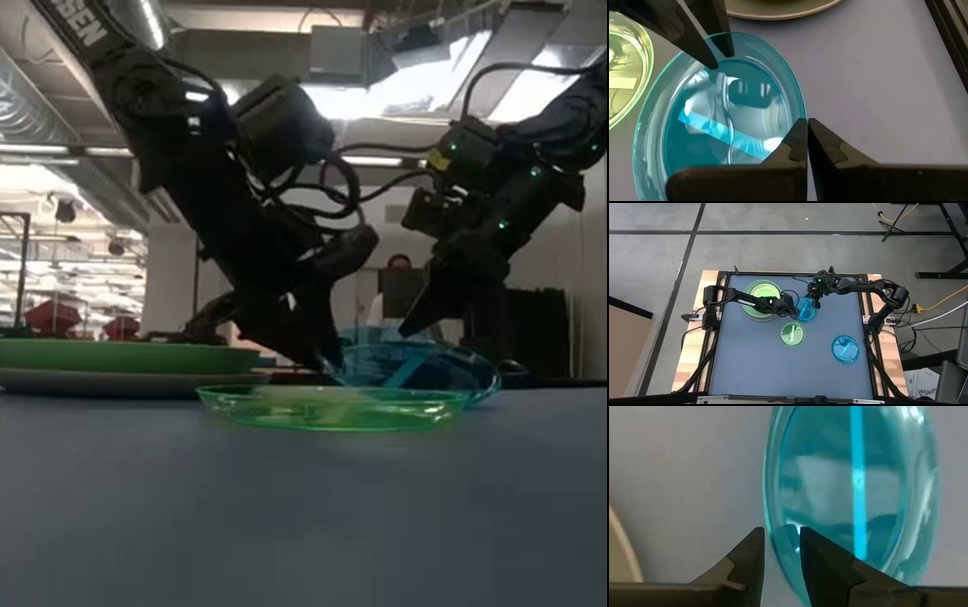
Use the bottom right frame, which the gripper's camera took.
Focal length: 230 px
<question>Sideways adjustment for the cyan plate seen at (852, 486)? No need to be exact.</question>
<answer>right: 0.05 m</answer>
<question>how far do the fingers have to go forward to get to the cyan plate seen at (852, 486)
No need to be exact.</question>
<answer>roughly 0.05 m</answer>
